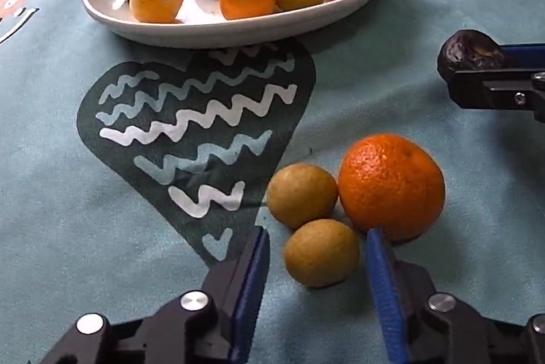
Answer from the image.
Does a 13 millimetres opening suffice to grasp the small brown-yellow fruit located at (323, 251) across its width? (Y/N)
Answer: N
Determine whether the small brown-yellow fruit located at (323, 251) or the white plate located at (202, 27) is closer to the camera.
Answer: The small brown-yellow fruit
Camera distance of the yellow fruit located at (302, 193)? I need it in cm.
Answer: 13.4 centimetres
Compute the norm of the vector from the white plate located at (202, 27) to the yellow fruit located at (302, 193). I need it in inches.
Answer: 4.1 inches
